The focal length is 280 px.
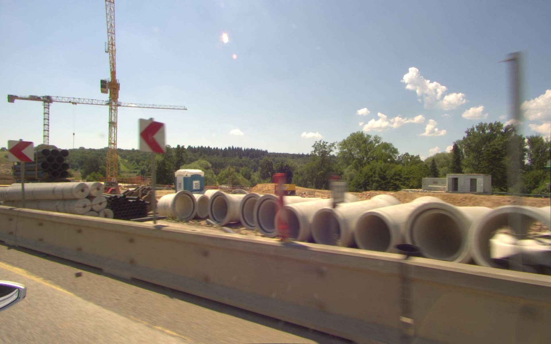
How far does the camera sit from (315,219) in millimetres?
7527

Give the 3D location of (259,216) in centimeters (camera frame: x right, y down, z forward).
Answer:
(-55, 125, 949)

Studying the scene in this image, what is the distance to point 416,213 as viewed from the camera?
5.99 metres

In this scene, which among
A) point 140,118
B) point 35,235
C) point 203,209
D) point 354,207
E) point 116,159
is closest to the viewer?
point 140,118

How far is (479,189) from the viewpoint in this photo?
140 ft

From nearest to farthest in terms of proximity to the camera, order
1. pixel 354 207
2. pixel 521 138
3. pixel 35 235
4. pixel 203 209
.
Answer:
1. pixel 521 138
2. pixel 35 235
3. pixel 354 207
4. pixel 203 209

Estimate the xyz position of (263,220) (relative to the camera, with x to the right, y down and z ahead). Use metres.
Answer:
(-0.43, 1.40, 9.47)

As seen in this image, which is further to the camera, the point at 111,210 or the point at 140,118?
the point at 111,210

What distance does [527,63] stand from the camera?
210 centimetres

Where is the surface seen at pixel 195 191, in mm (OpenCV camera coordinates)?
(-4182, 727, 14659)

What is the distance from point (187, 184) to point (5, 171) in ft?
109

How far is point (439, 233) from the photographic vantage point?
6.75 m

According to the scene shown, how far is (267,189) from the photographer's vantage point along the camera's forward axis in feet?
139

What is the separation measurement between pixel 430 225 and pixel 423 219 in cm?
59

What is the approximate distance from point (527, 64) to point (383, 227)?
6.01 m

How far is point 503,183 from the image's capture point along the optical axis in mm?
67792

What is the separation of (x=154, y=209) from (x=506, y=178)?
270ft

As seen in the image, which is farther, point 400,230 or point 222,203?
point 222,203

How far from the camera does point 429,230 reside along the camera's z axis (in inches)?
255

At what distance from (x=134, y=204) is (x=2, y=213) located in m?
3.52

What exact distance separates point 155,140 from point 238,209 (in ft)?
23.1

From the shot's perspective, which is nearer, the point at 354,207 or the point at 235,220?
the point at 354,207

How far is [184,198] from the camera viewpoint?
508 inches
